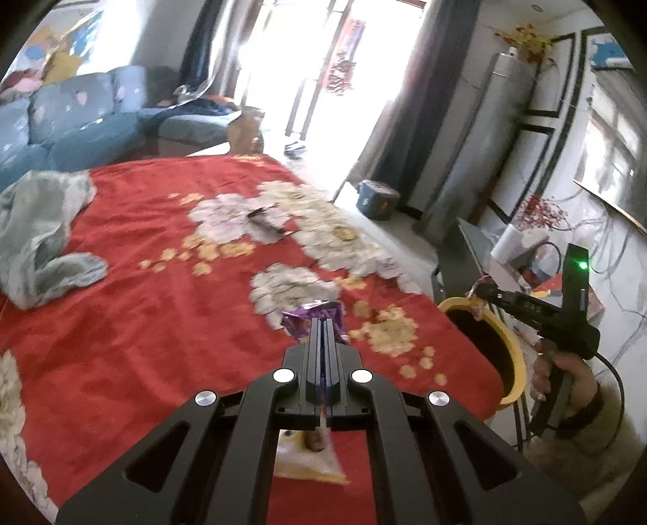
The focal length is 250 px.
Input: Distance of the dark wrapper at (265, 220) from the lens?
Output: 1.2 ft
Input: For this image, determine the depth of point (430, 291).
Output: 4.6 ft
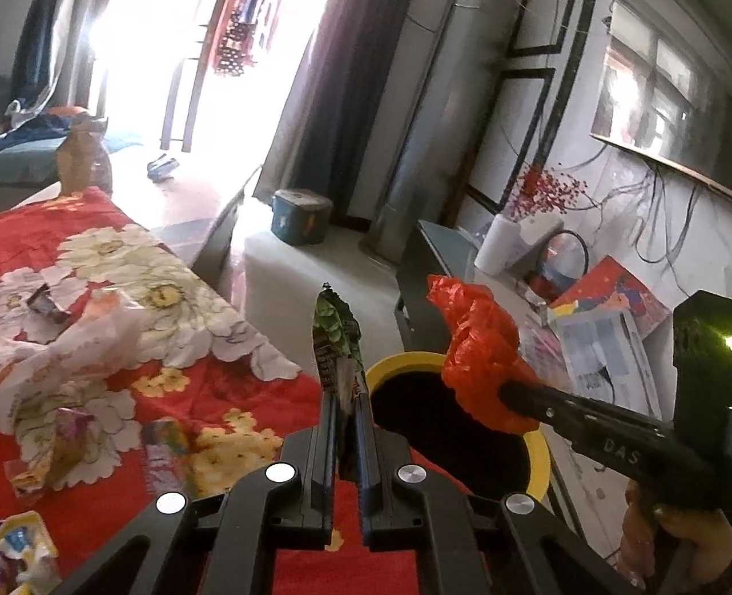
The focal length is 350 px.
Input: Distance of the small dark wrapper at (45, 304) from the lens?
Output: 0.8 ft
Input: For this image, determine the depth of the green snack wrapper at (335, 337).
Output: 0.4 ft
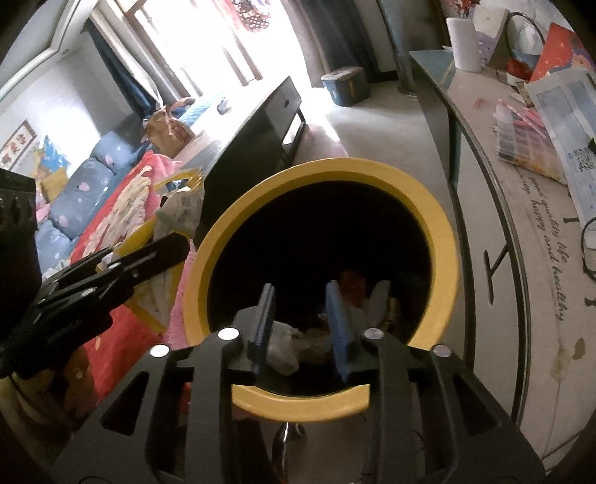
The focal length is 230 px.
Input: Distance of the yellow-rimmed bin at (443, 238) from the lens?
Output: 0.5 ft
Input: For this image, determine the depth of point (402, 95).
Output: 4.3 ft
